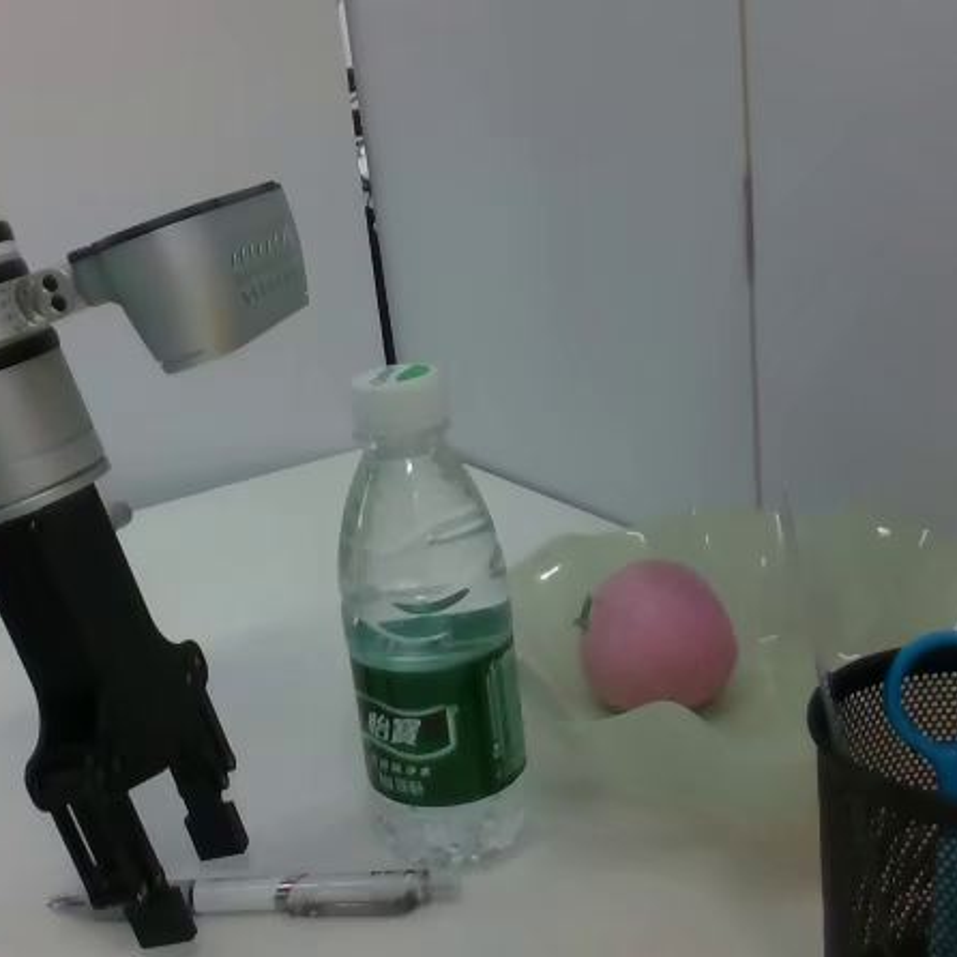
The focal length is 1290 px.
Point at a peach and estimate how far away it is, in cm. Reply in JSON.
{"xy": [657, 636], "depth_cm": 52.6}
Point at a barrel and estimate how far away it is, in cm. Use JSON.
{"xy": [312, 889], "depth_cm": 45.9}
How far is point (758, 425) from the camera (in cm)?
63.9
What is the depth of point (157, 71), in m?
0.868
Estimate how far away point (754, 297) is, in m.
0.616
